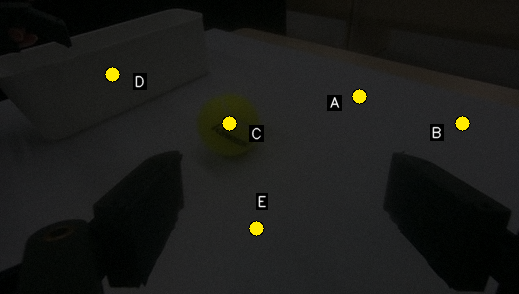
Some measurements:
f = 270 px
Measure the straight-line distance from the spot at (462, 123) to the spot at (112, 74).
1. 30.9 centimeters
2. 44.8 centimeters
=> 2
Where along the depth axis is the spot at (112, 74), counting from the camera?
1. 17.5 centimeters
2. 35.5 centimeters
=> 2
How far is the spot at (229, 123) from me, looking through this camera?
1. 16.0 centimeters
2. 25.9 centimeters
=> 2
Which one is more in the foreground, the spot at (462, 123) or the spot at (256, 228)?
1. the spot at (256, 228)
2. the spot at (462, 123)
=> 1
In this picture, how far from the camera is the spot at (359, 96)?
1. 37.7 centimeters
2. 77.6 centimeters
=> 1
